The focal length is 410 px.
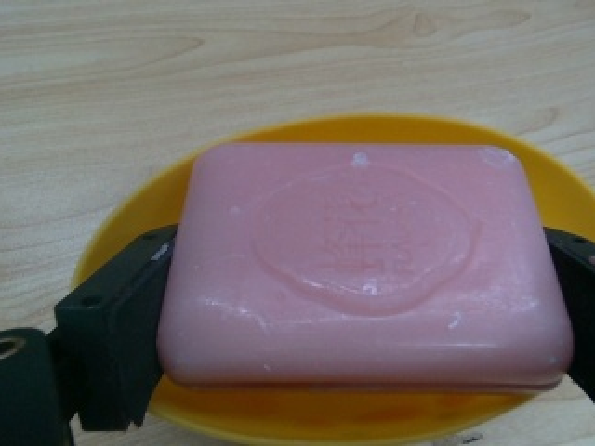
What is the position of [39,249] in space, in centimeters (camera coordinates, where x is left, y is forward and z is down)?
(8.9, 14.4, 0.9)

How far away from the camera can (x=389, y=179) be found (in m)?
0.083

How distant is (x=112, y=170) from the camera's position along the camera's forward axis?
0.156 metres

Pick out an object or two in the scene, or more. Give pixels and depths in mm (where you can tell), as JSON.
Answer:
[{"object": "pink soap bar", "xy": [367, 259], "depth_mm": 75}, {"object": "shallow yellow-orange dish", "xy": [121, 227]}]

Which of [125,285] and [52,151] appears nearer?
[125,285]

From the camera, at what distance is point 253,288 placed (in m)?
0.073

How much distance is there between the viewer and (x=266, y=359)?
0.225 ft

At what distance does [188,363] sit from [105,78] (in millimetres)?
144

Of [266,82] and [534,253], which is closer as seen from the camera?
[534,253]

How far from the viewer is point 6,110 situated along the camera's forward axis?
16.3 cm

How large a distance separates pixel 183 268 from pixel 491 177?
66mm

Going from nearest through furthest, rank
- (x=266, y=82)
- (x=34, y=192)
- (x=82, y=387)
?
(x=82, y=387) < (x=34, y=192) < (x=266, y=82)

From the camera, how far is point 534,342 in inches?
2.66

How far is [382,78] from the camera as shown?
0.180 m

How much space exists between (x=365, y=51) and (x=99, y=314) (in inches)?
6.54

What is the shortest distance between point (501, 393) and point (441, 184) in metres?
0.041

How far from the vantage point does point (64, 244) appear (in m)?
0.145

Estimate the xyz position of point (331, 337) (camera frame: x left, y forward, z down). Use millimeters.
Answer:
(-6, 68, 19)
